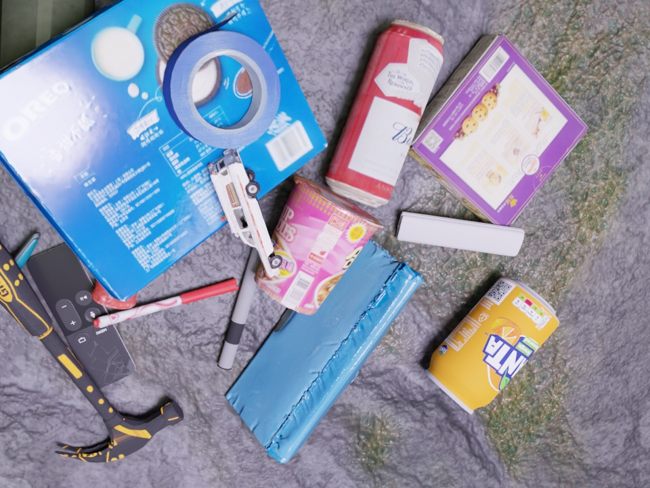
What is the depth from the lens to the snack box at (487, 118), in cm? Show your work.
Opposite edges: (541, 74), (447, 189)
Real span parallel to the image plane ~ 15.4 cm
Span in the image = sqrt((541 - 447)**2 + (189 - 74)**2) = 149 px
Focal length ~ 620 px
Depth = focal length * real span / span in the image = 620 * 15.4 / 149 = 64.1 cm
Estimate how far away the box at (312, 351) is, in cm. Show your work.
Opposite edges: (386, 251), (255, 435)
Real span parallel to the image plane ~ 23.4 cm
Span in the image = sqrt((386 - 255)**2 + (435 - 251)**2) = 226 px
Depth = focal length * real span / span in the image = 620 * 23.4 / 226 = 64.2 cm
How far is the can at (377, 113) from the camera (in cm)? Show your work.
Opposite edges: (420, 24), (352, 200)
Real span parallel to the image plane ~ 18.1 cm
Span in the image = sqrt((420 - 352)**2 + (200 - 24)**2) = 189 px
Depth = focal length * real span / span in the image = 620 * 18.1 / 189 = 59.4 cm
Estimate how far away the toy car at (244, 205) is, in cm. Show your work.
Opposite edges: (224, 150), (273, 277)
Real span parallel to the image plane ~ 11.6 cm
Span in the image = sqrt((273 - 224)**2 + (277 - 150)**2) = 136 px
Depth = focal length * real span / span in the image = 620 * 11.6 / 136 = 52.9 cm
